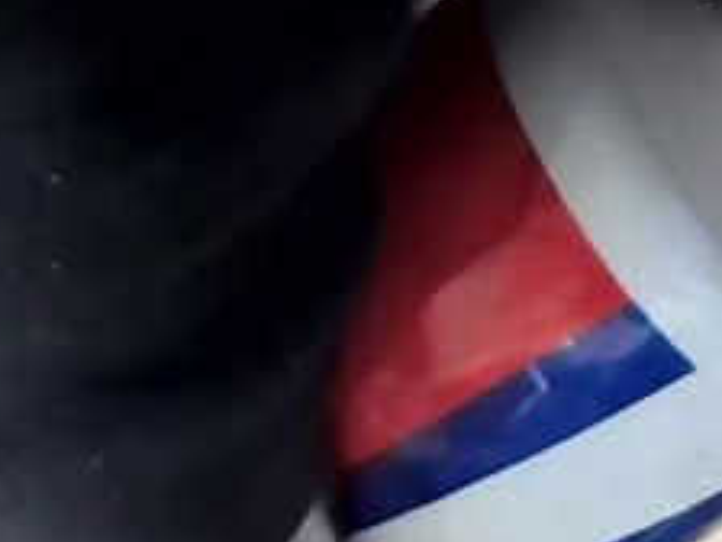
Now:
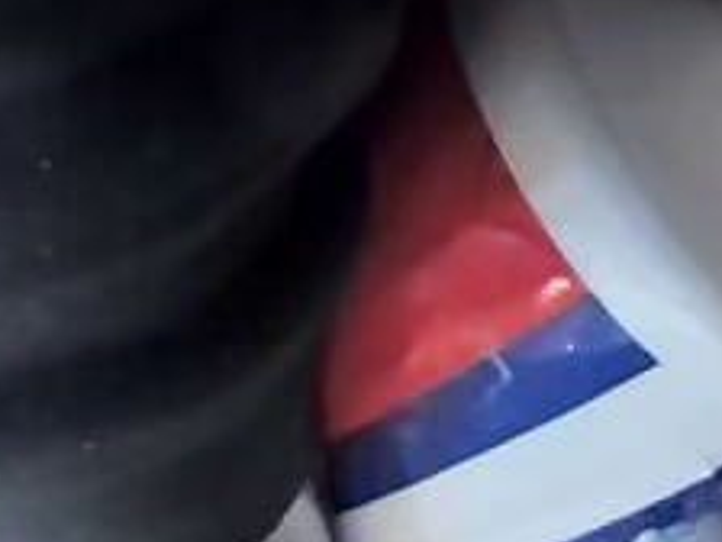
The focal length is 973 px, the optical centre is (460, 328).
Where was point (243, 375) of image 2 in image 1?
on the gripper
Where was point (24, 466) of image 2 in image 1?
on the gripper
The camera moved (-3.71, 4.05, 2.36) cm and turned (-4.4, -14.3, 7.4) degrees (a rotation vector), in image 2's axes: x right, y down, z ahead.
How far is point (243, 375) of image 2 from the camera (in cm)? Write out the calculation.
In image 1: it moves with the camera, so can't triangulate
Depth by eye ≈ 6.4 cm
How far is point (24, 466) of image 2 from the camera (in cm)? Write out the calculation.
In image 1: it moves with the camera, so can't triangulate
Depth by eye ≈ 6.5 cm
